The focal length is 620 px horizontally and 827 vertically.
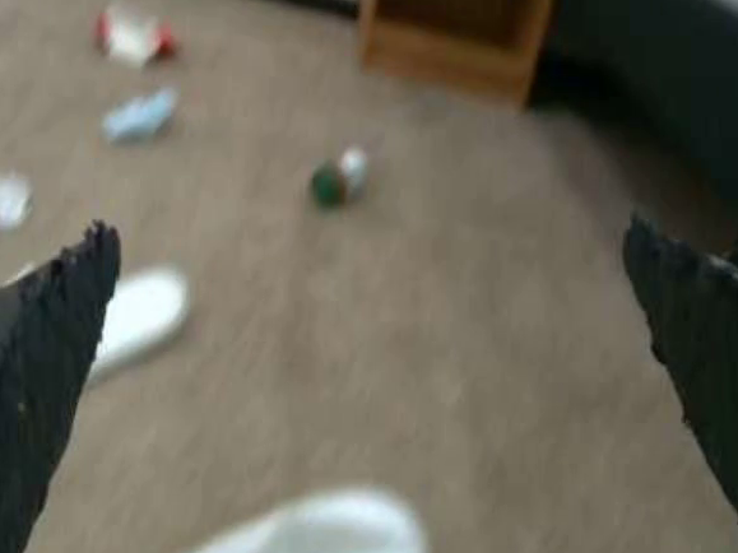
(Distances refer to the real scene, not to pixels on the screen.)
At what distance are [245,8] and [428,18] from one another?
460 millimetres

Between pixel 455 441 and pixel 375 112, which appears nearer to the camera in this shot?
pixel 455 441

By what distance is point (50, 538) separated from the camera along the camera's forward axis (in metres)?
0.482

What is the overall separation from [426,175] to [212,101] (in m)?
0.403

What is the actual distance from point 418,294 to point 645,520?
33.1cm

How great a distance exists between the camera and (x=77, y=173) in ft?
2.783

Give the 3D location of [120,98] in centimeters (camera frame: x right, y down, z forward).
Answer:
(-43.2, -23.2, 104.0)

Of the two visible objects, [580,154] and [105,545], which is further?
[580,154]

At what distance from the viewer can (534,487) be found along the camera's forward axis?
654 millimetres

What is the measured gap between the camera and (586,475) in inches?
26.79

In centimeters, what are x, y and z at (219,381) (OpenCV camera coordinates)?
(-15.7, 8.2, 64.4)

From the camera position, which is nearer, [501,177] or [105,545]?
[105,545]

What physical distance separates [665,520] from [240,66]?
97.4 cm

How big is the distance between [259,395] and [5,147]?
519 millimetres

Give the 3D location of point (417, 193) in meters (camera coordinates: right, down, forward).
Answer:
(0.079, -0.106, 1.050)

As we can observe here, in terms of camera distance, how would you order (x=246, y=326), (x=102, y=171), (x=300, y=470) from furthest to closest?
(x=102, y=171), (x=246, y=326), (x=300, y=470)

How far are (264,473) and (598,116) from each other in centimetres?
123.1

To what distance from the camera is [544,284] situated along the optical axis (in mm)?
934

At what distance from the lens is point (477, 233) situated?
0.998 m

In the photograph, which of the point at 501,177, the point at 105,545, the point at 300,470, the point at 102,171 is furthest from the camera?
the point at 501,177

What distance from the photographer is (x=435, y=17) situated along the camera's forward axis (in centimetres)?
149.1

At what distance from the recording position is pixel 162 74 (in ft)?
3.793

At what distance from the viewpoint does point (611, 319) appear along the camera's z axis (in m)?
0.914
